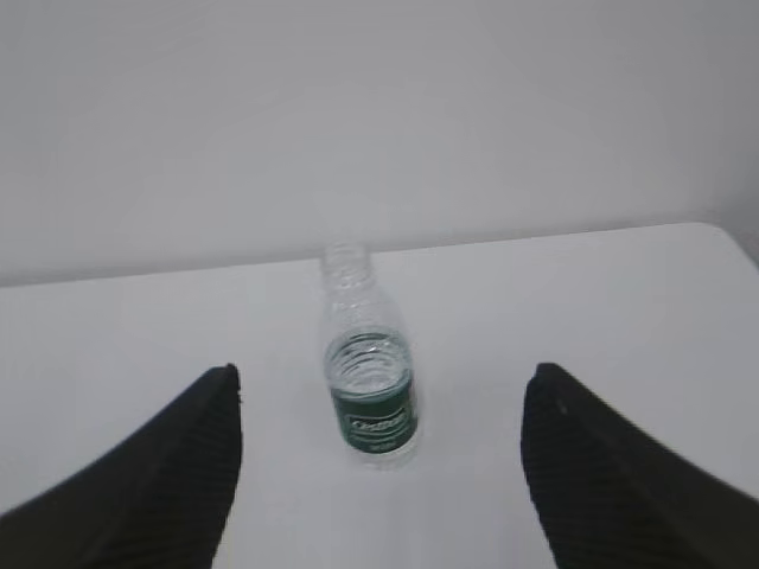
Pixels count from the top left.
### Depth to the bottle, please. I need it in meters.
0.368 m

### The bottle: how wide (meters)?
0.055 m

